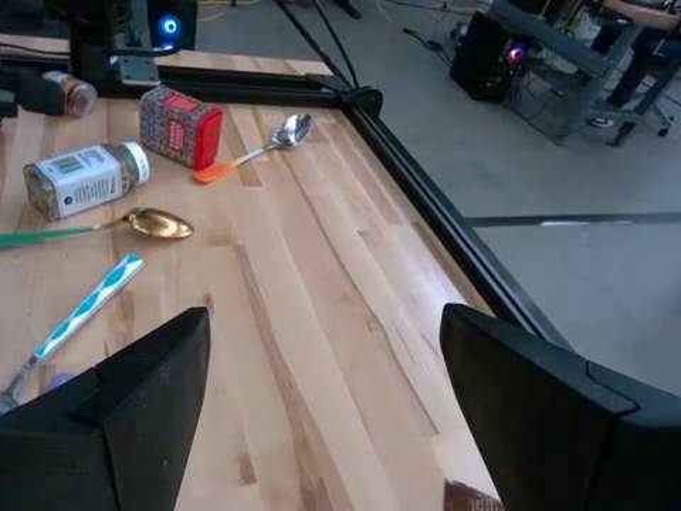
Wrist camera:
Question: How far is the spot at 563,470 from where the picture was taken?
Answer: 2.8 inches

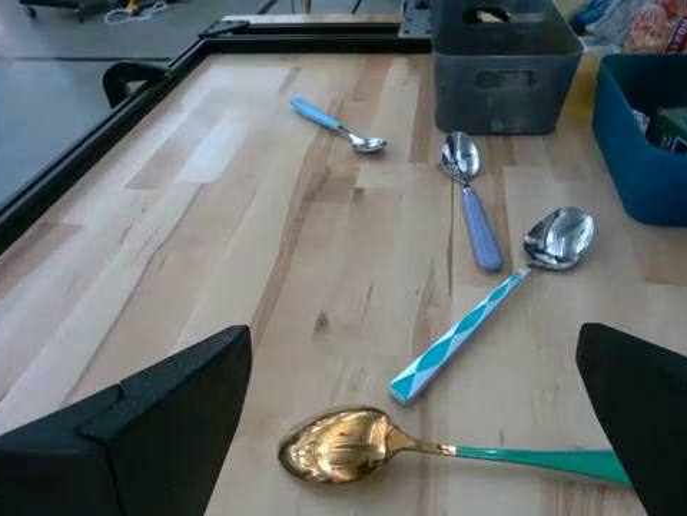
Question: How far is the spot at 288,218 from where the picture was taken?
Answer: 15.5 inches

